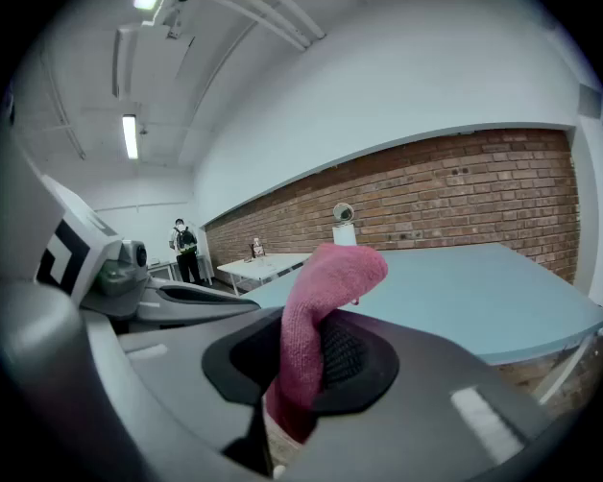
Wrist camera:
[request] Is the gap between the camera and pixel x=290, y=101 smaller than 600 mm?
(a) Yes
(b) No
[reply] (b)
[request] Distance from the pink cloth at x=326, y=282 to pixel x=376, y=139?
(a) 960 mm
(b) 2540 mm
(c) 591 mm
(d) 1562 mm
[reply] (a)
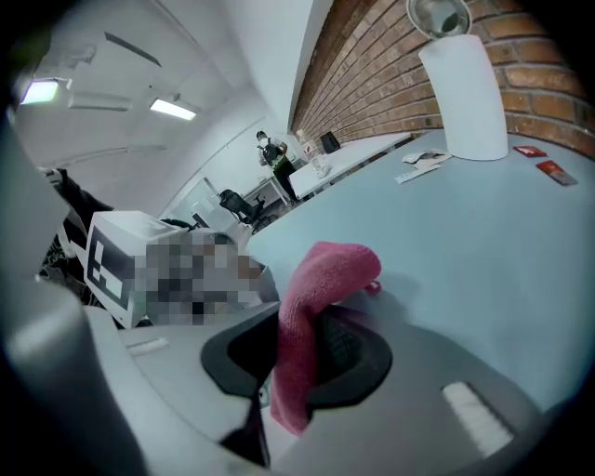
[request] Is the gap between the camera and pixel x=350, y=258 smaller than 60 mm?
(a) Yes
(b) No
[reply] (b)
[request] Distance from the pink cloth at x=324, y=270 to pixel x=359, y=150?
(a) 1442 mm
(b) 391 mm
(c) 204 mm
(d) 751 mm
[reply] (d)
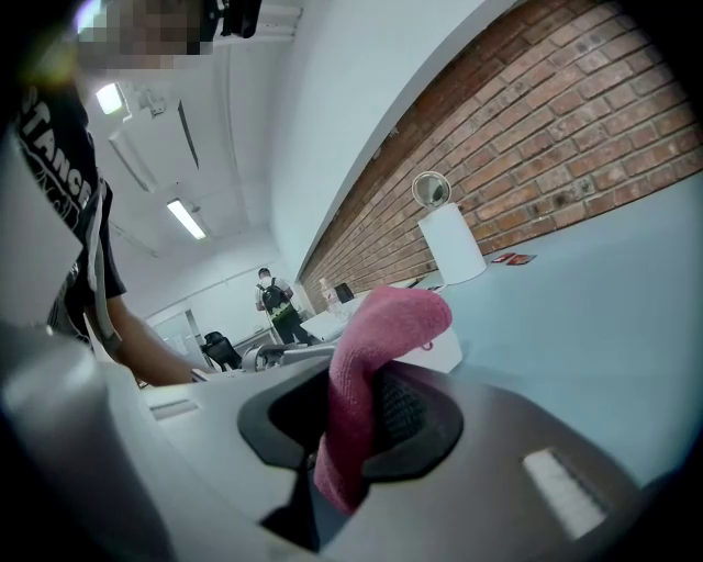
[request] Is the gap between the camera and the cloth at x=352, y=384 smaller than 60 mm?
(a) No
(b) Yes
[reply] (a)
[request] Distance from the cloth at x=352, y=384 to pixel x=213, y=229?
(a) 4332 mm
(b) 6536 mm
[reply] (a)
